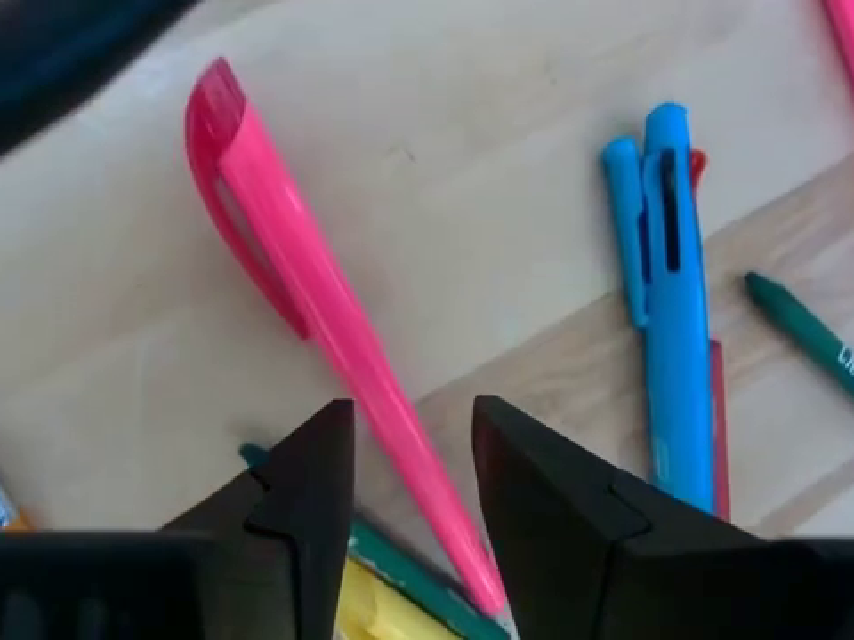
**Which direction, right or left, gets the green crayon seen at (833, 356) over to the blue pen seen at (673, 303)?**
Left

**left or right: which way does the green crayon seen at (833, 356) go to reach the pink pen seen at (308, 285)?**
Left

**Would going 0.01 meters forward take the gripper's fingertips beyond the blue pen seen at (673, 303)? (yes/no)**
No

